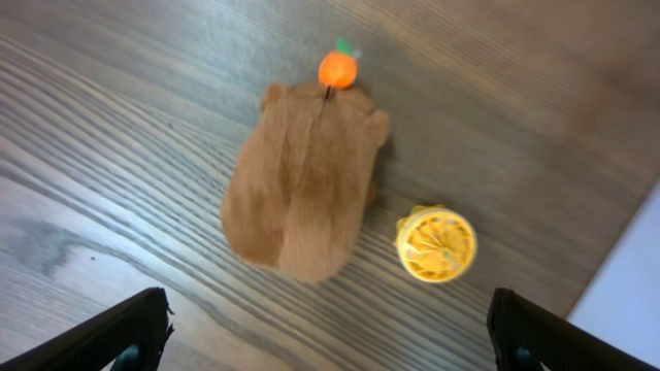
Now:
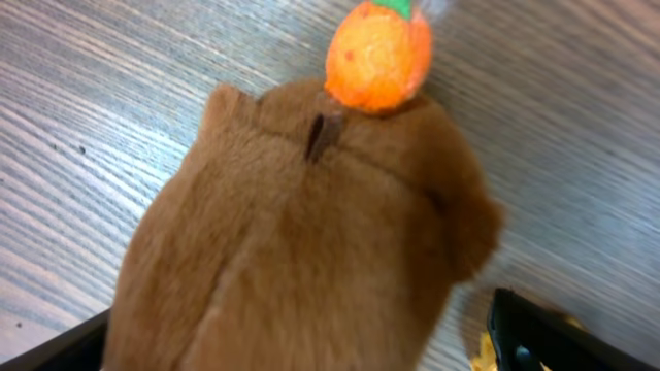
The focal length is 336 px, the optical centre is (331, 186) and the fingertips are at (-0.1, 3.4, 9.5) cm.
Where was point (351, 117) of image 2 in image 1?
[336, 89]
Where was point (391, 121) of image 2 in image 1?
[348, 90]
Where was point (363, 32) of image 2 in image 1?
[336, 61]
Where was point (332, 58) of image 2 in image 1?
[323, 70]
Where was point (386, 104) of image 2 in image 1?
[346, 84]
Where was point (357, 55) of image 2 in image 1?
[334, 68]
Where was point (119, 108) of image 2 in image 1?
[196, 100]
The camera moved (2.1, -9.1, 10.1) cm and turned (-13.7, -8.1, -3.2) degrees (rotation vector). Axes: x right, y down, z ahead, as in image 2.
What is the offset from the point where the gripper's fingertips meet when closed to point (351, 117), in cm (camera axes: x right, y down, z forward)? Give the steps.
Match in image 1: (336, 89)
Lens distortion: small
Without the rotation = (336, 89) rotated by (13.7, 8.1, 3.2) degrees = (396, -7)
Disparity in y = -7 - 117 = -124 px
Pixels from centre = -7 - 186 = -193 px
Depth = (focal length * move down - pixels from centre * move ahead) / disparity = (336 * (-9.1) - (-193) * 10.1) / (-124) = (-3057.6 - (-1949.3)) / (-124) = -1108.3 / (-124) = 8.9 cm
Right of the camera = (x - centre x) * depth / focal length = (351 - 331) * 8.9 / 336 = 0.5 cm
Down from the camera = (y - centre y) * depth / focal length = (117 - 186) * 8.9 / 336 = -1.8 cm
Offset = (right, down, depth) - fingertips = (0.5, -1.8, 8.9) - (-0.1, 3.4, 9.5) = (0.6, -5.2, -0.6) cm
Is that point where the fingertips would close? no
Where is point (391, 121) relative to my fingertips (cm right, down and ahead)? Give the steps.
Match in image 1: (348, 90)
Lens distortion: small
Without the rotation = (348, 90) rotated by (13.7, 8.1, 3.2) degrees = (409, -6)
Disparity in y = -6 - 121 = -127 px
Pixels from centre = -6 - 186 = -192 px
Depth = (focal length * move down - pixels from centre * move ahead) / disparity = (336 * (-9.1) - (-192) * 10.1) / (-127) = (-3057.6 - (-1939.2)) / (-127) = -1118.4 / (-127) = 8.8 cm
Right of the camera = (x - centre x) * depth / focal length = (391 - 331) * 8.8 / 336 = 1.6 cm
Down from the camera = (y - centre y) * depth / focal length = (121 - 186) * 8.8 / 336 = -1.7 cm
Offset = (right, down, depth) - fingertips = (1.6, -1.7, 8.8) - (-0.1, 3.4, 9.5) = (1.7, -5.1, -0.7) cm
Is that point where the fingertips would close? no
